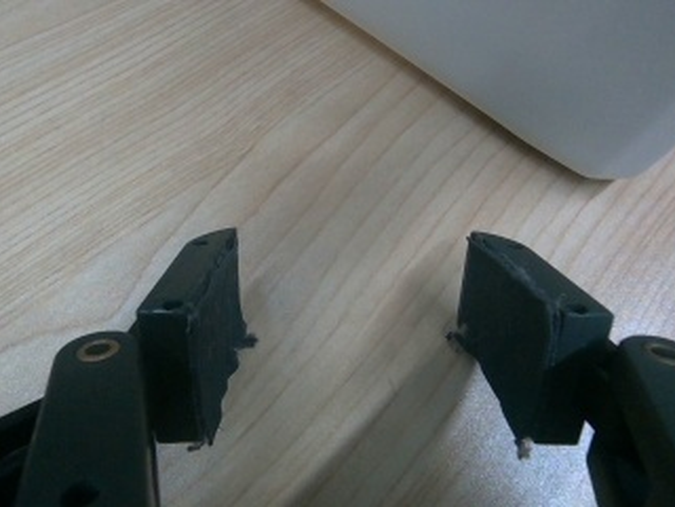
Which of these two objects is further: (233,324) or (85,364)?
(233,324)

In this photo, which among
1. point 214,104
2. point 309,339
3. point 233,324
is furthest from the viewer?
point 214,104

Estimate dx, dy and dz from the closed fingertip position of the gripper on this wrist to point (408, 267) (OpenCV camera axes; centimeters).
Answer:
(1.5, -0.4, 0.1)

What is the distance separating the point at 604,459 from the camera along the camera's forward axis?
0.068 m

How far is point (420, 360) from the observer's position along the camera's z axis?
10.5 centimetres

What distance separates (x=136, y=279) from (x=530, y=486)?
99mm

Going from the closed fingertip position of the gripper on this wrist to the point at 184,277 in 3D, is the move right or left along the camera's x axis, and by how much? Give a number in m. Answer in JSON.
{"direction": "left", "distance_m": 0.028}

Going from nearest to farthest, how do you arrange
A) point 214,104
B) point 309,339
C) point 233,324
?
point 233,324 < point 309,339 < point 214,104

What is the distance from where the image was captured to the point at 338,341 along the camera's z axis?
106mm

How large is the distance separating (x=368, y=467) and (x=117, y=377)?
5.8 centimetres

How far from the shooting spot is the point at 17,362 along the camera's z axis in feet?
0.323

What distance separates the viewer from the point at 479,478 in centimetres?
9.6

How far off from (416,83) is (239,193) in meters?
0.066

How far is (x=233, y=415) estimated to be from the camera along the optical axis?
0.097 m

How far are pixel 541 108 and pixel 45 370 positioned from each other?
0.133m

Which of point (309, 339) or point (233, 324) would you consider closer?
point (233, 324)

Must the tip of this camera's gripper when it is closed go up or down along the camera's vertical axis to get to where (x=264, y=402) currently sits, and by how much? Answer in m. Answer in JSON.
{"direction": "down", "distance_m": 0.025}

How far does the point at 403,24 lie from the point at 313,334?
91 mm

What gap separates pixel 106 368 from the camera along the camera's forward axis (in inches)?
2.36

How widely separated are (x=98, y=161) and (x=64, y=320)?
0.046 m

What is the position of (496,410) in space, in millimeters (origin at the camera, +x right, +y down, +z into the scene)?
(35, 34, 102)

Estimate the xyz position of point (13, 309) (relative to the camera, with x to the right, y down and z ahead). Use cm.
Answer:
(-7.7, 1.3, 10.4)

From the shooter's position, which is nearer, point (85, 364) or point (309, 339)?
point (85, 364)

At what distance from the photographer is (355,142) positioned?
0.131 meters

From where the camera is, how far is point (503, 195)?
127 mm

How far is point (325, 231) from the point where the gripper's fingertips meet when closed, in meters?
0.015

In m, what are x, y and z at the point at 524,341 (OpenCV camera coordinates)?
(0.030, 0.014, 0.076)
